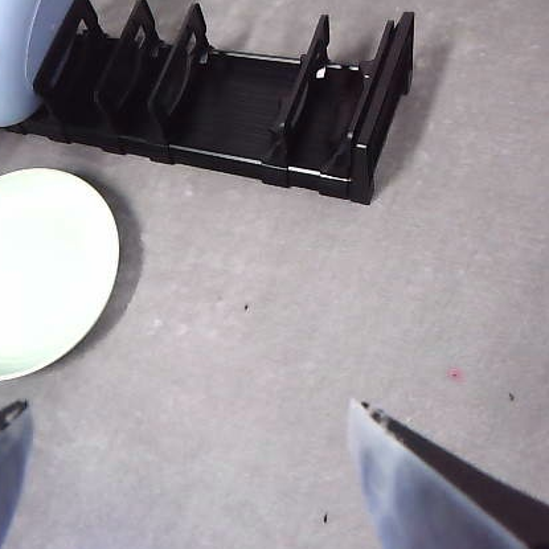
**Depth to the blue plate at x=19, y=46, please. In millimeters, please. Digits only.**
472

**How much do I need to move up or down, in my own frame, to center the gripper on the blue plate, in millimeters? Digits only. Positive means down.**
-88

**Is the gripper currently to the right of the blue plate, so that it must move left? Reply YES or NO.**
YES.

